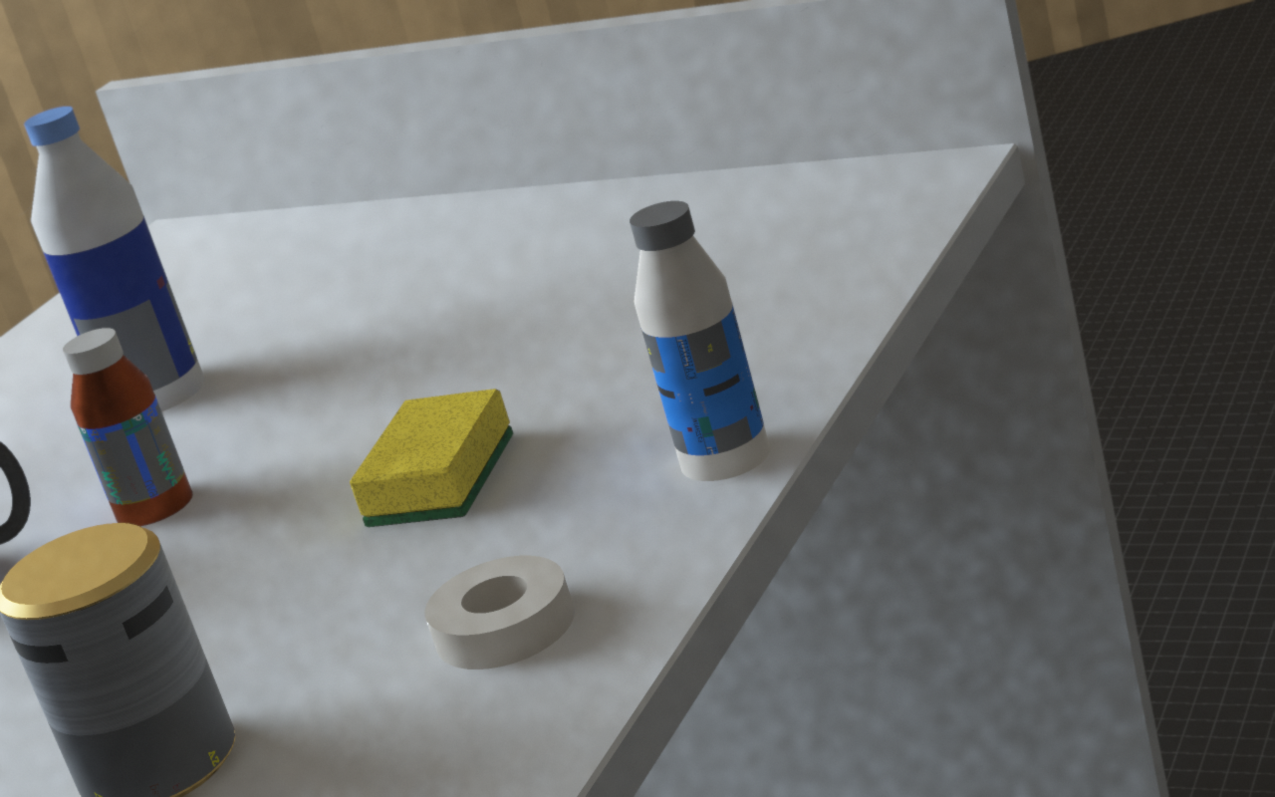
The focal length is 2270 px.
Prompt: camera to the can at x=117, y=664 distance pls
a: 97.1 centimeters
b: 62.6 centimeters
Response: a

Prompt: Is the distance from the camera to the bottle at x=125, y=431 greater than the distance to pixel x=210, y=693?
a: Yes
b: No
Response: a

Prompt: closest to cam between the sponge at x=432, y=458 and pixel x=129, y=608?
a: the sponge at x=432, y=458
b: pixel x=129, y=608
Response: b

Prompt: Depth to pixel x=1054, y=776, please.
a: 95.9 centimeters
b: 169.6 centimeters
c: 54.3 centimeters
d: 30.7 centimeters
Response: b

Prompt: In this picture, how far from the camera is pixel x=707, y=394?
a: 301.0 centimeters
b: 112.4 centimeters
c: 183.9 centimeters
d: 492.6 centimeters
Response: b

